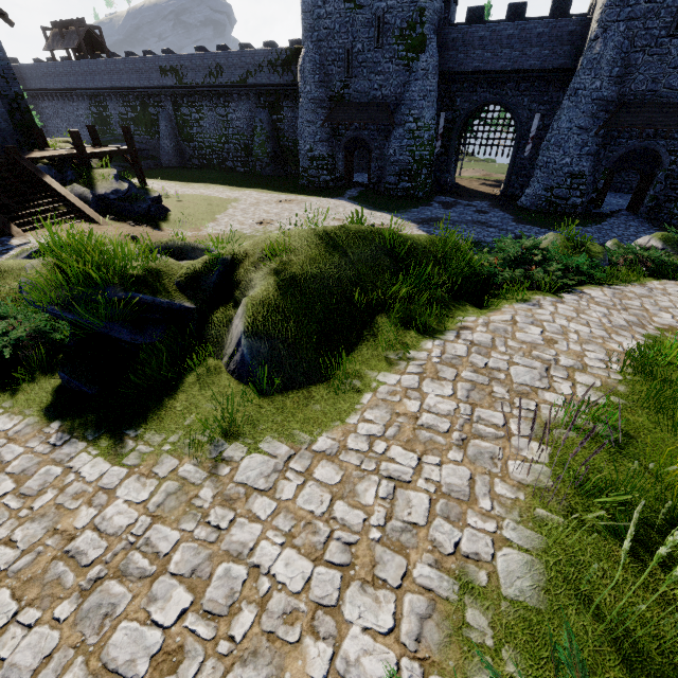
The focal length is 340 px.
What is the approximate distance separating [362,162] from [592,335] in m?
36.7

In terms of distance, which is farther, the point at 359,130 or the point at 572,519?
the point at 359,130

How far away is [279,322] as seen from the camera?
5363mm

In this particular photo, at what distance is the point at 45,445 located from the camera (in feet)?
14.6

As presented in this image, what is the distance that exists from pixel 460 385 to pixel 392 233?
4.48 metres

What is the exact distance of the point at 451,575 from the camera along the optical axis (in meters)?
2.90

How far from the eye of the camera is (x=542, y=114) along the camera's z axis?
2547 cm

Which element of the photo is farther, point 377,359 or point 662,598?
point 377,359

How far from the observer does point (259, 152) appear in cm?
3444

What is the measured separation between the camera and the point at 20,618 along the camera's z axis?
2859mm

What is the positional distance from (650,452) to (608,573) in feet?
5.69

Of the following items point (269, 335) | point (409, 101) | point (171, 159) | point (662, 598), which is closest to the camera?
point (662, 598)

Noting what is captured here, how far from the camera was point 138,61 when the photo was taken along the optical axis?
1419 inches

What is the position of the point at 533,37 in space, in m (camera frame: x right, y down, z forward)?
(13.31, -20.64, 23.22)

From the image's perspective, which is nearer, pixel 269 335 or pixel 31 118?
pixel 269 335

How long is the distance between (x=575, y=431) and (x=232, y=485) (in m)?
4.02

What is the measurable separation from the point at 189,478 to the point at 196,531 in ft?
2.22

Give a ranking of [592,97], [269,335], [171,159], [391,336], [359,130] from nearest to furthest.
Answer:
[269,335] < [391,336] < [592,97] < [359,130] < [171,159]

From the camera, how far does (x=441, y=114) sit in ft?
89.5

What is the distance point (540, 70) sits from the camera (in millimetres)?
23922

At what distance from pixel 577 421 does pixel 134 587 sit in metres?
5.07

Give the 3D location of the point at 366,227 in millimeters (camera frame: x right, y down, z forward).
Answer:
(614, -2538, 7699)

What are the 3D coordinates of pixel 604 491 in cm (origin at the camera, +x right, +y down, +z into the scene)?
(259, 148, 331)
